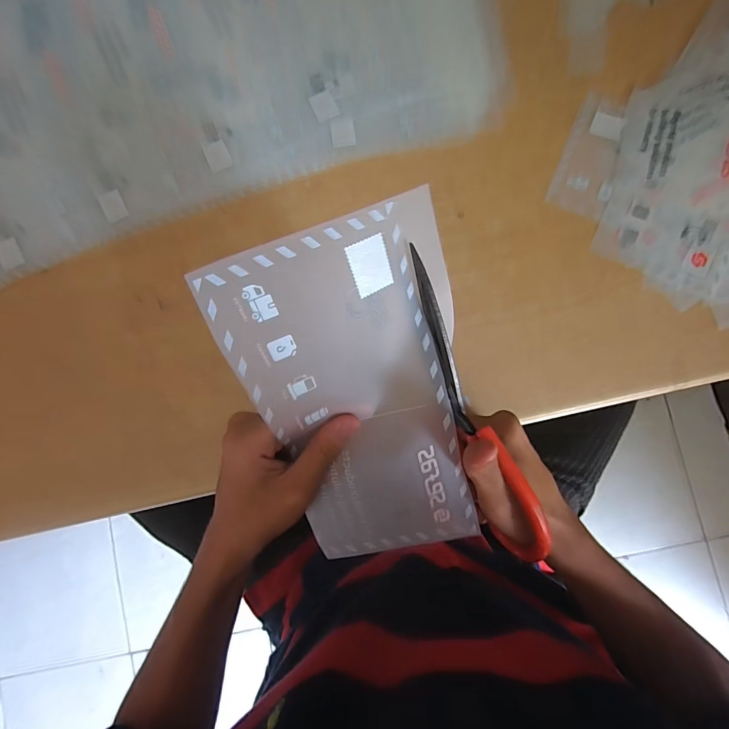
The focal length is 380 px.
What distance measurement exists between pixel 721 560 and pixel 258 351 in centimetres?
138.9

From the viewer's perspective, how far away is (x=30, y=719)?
1103 millimetres

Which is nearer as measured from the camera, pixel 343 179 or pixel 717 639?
pixel 343 179

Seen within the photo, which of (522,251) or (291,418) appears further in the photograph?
(522,251)

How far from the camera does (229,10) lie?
1.186 ft

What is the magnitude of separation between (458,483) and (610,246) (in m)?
0.26

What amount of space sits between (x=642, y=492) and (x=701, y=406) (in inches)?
11.04

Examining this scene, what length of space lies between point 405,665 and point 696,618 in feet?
4.14

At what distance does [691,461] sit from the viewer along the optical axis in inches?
40.60

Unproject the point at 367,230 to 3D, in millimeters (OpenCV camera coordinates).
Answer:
(1, -67, 190)

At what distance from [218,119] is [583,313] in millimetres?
379

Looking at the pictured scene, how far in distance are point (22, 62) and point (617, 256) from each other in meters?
0.60

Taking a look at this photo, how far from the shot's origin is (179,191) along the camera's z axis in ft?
1.17

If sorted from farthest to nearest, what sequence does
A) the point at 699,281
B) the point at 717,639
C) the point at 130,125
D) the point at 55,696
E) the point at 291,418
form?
the point at 55,696 → the point at 717,639 → the point at 130,125 → the point at 699,281 → the point at 291,418

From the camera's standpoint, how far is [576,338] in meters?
0.33

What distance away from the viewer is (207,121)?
0.36m

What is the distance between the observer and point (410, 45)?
0.35 meters

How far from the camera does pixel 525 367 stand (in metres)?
0.33

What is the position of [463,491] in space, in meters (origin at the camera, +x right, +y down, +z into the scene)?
(0.062, 0.080, 0.238)

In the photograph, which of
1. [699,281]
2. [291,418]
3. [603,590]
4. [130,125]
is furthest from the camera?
[130,125]

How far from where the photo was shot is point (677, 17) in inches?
13.36

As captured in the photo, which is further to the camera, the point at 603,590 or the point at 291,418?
the point at 603,590

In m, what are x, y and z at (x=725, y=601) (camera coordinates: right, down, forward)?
(0.958, 0.630, 1.005)
